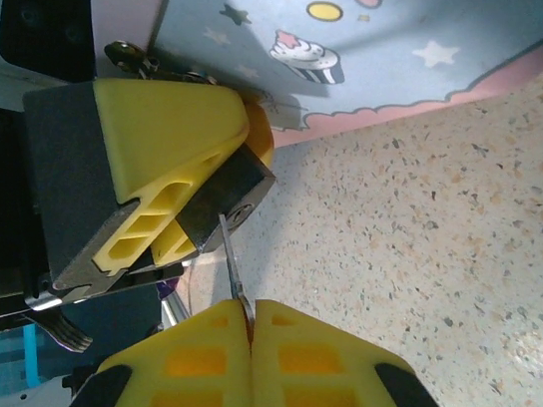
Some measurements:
When you look at this picture and think about how far things are from the camera, which would you say is nearer, the padlock seen at 230,195 or the desk seen at 424,232? Reply in plain English. -> Going with the padlock.
What does the padlock seen at 230,195 measure lengthwise? I need it in cm. Reply in plain English. -> That's around 3.1 centimeters.
Please estimate how far the padlock seen at 230,195 lies from the desk seen at 424,232. I need it in cm. Reply in plain English. -> Close to 9.1 centimeters.
